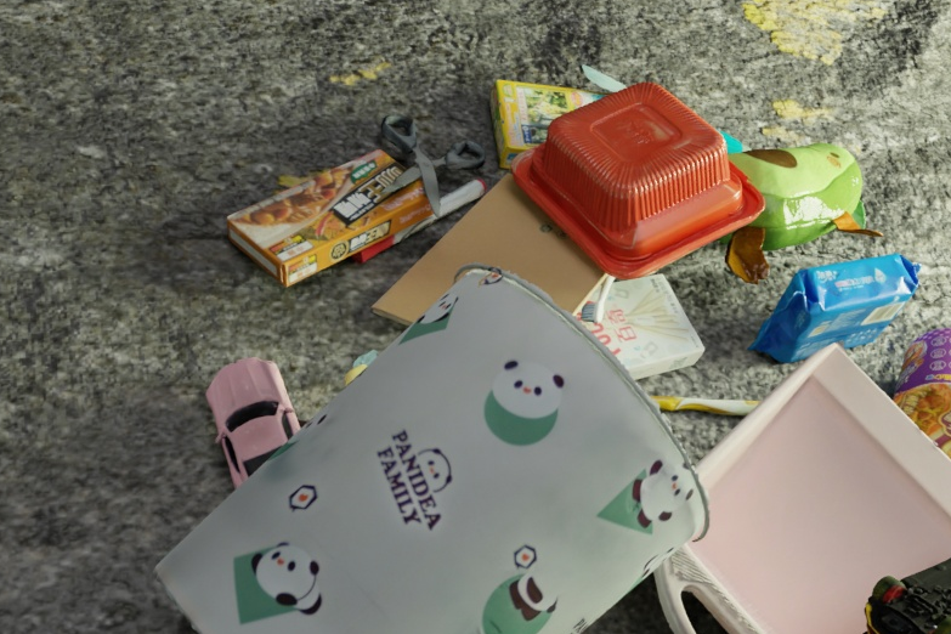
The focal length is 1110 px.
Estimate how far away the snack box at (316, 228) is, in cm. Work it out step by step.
Edge pixels: (255, 261), (420, 184)
Actual size ≈ 14.7 cm
Size in the image = √((420 − 255)² + (261 − 184)²) = 182 px
Depth = focal length × actual size / size in the image = 1110 × 14.7 / 182 = 89.7 cm
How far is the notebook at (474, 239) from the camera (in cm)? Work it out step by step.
Edge pixels: (374, 312), (513, 178)
Actual size ≈ 16.1 cm
Size in the image = √((513 − 374)² + (312 − 178)²) = 193 px
Depth = focal length × actual size / size in the image = 1110 × 16.1 / 193 = 92.6 cm
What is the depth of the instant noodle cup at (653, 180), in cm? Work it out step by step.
Edge pixels: (565, 234), (717, 130)
Actual size ≈ 15.8 cm
Size in the image = √((717 − 565)² + (234 − 130)²) = 184 px
Depth = focal length × actual size / size in the image = 1110 × 15.8 / 184 = 95.3 cm
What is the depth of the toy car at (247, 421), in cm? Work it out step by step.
Edge pixels: (226, 366), (261, 465)
Actual size ≈ 7.3 cm
Size in the image = √((261 − 226)² + (465 − 366)²) = 105 px
Depth = focal length × actual size / size in the image = 1110 × 7.3 / 105 = 77.2 cm
